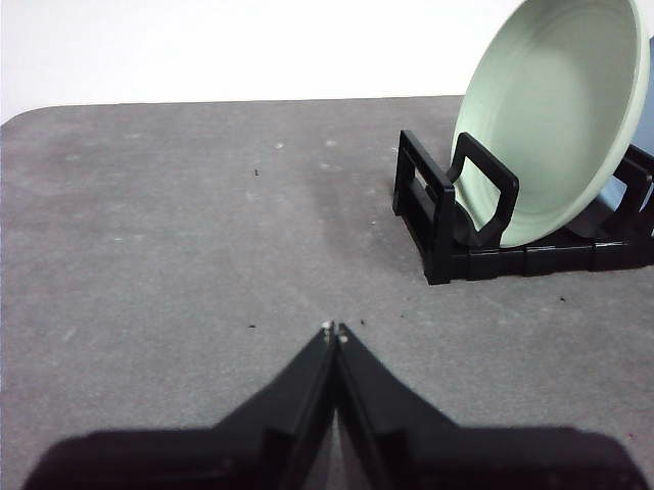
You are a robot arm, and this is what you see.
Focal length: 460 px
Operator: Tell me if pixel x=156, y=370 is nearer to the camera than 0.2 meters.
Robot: no
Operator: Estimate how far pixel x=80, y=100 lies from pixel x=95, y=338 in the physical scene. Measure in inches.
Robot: about 22.3 inches
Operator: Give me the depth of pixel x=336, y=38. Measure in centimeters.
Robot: about 72.0 centimeters
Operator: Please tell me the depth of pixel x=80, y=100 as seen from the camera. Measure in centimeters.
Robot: about 72.8 centimeters
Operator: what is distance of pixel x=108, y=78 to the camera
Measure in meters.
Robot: about 0.716 meters
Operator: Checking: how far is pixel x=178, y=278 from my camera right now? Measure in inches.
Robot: about 14.2 inches
